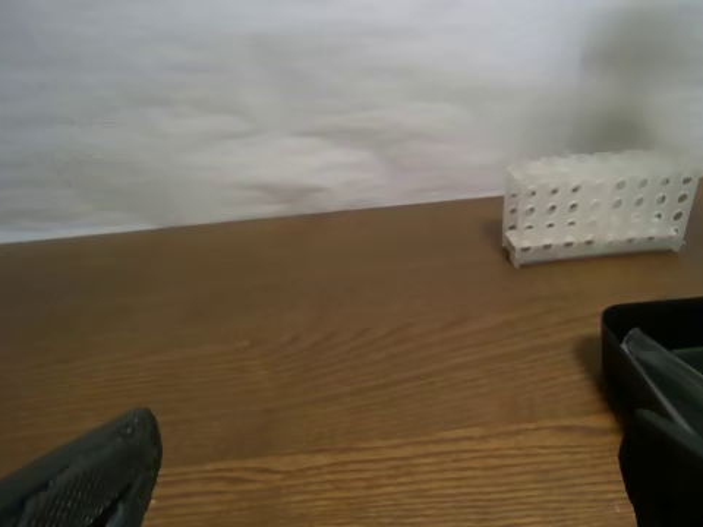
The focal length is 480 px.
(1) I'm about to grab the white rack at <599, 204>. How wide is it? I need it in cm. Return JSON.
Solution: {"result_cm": 10.1}
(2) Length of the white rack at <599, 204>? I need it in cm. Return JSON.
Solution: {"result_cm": 18.6}
